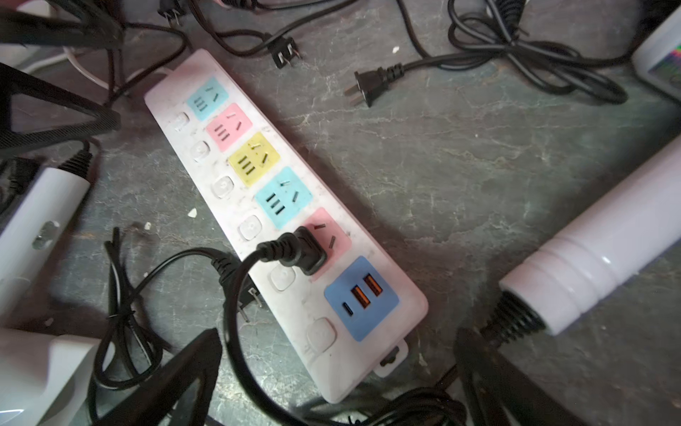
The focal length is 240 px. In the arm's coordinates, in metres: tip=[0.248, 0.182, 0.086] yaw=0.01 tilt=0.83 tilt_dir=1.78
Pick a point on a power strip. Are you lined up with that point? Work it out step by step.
Power strip: pixel (346, 312)
Going straight down, the gripper lands at: (356, 330)
Gap right in the image: about -0.006 m
Gap up in the image: about 0.010 m
Image right, in the arm's axes = (cos(yaw), sin(yaw)) = (cos(0.01), sin(0.01)) = (1.000, 0.010)
Image up, in the arm's axes = (-sin(yaw), cos(yaw)) = (-0.010, 1.000)
Move = gap right * image right + gap up * image up = -0.006 * (1.000, 0.010) + 0.010 * (-0.010, 1.000) = (-0.006, 0.010) m
New position = tip + move = (0.248, 0.182) + (-0.006, 0.010) = (0.242, 0.192) m
Length of the move = sqrt((-0.006)^2 + 0.010^2) = 0.012 m
Lined up (within 0.02 m)? 0.012 < 0.02, so yes
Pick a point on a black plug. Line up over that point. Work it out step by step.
Black plug: pixel (296, 249)
Going straight down, the gripper lands at: (356, 330)
Gap right in the image: about -0.030 m
Gap up in the image: about 0.042 m
Image right, in the arm's axes = (cos(yaw), sin(yaw)) = (cos(0.01), sin(0.01)) = (1.000, 0.010)
Image up, in the arm's axes = (-sin(yaw), cos(yaw)) = (-0.010, 1.000)
Move = gap right * image right + gap up * image up = -0.030 * (1.000, 0.010) + 0.042 * (-0.010, 1.000) = (-0.030, 0.042) m
New position = tip + move = (0.248, 0.182) + (-0.030, 0.042) = (0.218, 0.224) m
Length of the move = sqrt((-0.030)^2 + 0.042^2) = 0.052 m
Lined up before the move (within 0.02 m)? 0.052 >= 0.02, so no
